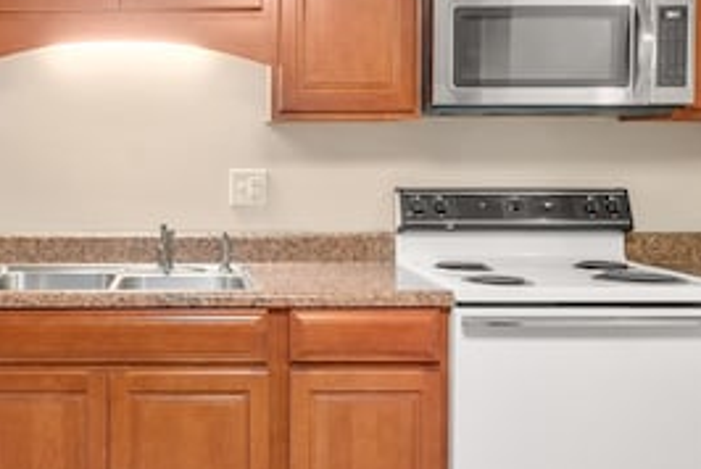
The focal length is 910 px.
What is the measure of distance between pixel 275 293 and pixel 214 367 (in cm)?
26

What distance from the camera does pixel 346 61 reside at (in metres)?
2.83

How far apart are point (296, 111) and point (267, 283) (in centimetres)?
54

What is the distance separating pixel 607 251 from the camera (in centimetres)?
336

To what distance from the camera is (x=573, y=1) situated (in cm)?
290

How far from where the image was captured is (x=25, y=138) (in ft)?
9.70

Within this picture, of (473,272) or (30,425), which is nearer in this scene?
(30,425)

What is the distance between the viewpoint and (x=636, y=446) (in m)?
2.71

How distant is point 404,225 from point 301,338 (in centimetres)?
75

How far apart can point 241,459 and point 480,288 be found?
802 mm

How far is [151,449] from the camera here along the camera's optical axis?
252 cm

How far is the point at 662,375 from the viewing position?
2.71 metres

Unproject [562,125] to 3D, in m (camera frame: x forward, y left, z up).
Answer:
(3.32, -0.71, 0.38)

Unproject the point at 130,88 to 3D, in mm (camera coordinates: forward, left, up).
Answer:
(3003, 741, 493)

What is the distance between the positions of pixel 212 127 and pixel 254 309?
81cm

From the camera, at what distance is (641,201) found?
11.2ft

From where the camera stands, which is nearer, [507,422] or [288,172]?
[507,422]

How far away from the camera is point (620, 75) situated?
2.96 m

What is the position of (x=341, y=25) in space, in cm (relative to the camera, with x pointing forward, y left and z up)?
(282, 3, 64)

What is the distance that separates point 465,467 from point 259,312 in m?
0.68

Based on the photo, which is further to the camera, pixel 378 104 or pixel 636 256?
pixel 636 256
